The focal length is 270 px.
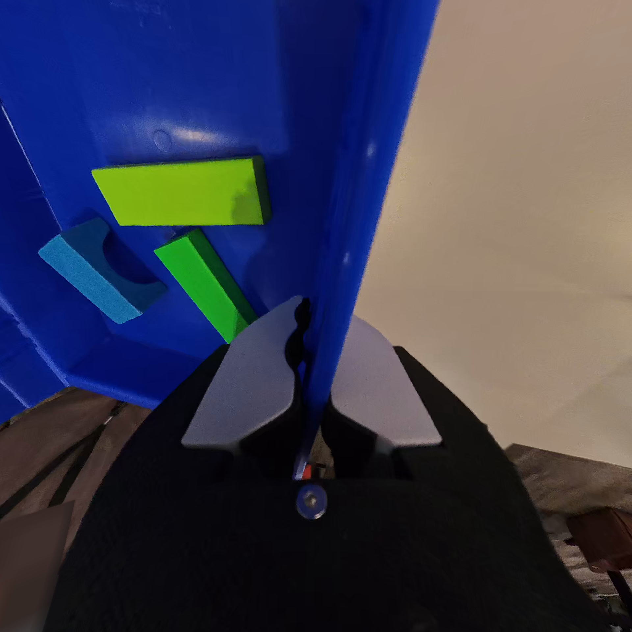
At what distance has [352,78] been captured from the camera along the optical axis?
101 mm

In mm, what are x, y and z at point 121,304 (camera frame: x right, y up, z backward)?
(-125, 7, -171)

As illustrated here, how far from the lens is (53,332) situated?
196 millimetres

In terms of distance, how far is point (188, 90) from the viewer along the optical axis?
0.118 m

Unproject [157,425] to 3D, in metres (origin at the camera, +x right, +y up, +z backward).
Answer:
(-0.041, -0.028, -0.068)

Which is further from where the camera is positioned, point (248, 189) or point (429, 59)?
point (429, 59)

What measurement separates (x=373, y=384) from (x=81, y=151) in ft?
0.621

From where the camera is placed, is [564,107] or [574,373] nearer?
[564,107]

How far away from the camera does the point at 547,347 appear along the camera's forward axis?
324mm

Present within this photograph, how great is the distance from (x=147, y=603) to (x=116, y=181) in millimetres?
162

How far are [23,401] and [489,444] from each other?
0.928 ft

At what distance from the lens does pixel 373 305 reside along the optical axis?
31.4 cm

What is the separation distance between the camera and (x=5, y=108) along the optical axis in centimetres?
13.6

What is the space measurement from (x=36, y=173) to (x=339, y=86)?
18.0 cm

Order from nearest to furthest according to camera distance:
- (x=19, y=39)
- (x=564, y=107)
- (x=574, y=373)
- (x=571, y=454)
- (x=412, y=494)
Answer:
(x=412, y=494), (x=19, y=39), (x=564, y=107), (x=574, y=373), (x=571, y=454)

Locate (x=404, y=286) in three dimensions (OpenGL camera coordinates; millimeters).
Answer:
(97, 32, -293)

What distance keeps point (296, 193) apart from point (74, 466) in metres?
0.556

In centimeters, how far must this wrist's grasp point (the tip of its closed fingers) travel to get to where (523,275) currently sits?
24.9

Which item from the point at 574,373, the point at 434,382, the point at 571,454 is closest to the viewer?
the point at 434,382

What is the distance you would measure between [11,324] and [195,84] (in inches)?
7.37

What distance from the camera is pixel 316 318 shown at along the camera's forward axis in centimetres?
8.9

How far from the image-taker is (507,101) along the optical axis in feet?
0.622

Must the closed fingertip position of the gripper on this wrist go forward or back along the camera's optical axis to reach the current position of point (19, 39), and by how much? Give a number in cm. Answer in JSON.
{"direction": "back", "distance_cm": 2.8}

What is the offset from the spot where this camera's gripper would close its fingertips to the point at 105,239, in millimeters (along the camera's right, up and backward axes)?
(-136, 44, -29)

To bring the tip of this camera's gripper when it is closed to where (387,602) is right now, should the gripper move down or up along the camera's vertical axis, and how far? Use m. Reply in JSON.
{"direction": "down", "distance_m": 0.049}

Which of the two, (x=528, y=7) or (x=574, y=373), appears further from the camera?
(x=574, y=373)

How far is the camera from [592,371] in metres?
0.340
